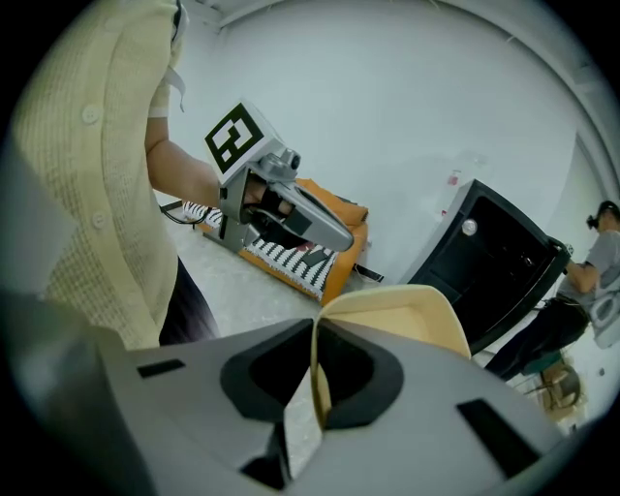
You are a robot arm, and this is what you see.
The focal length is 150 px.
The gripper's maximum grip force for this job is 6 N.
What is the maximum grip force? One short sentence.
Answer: The maximum grip force is 6 N.
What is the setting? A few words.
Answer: Indoor room with white walls
Tell me how far into the scene the point at (233,216) sits, measured from the camera. No need to be exact.
Answer: 131mm
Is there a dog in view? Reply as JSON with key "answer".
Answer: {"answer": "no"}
Where along the depth axis is the container near (406,312), counting from the camera? No need to be exact.
Answer: 146mm
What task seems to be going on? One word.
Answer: Grasping
